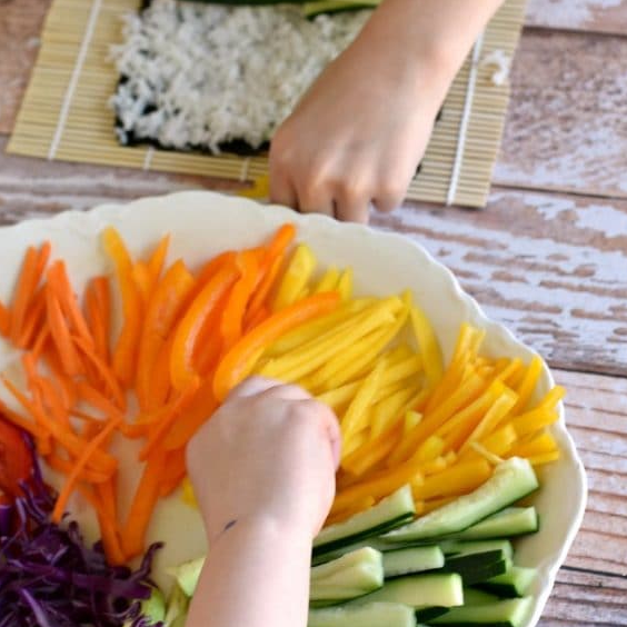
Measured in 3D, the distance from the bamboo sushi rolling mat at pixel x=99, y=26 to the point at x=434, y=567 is 387 millimetres.
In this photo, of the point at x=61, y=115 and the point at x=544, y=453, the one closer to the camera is the point at x=544, y=453.
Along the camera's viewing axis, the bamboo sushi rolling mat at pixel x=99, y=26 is 991 millimetres out.
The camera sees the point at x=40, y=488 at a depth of 828 millimetres.
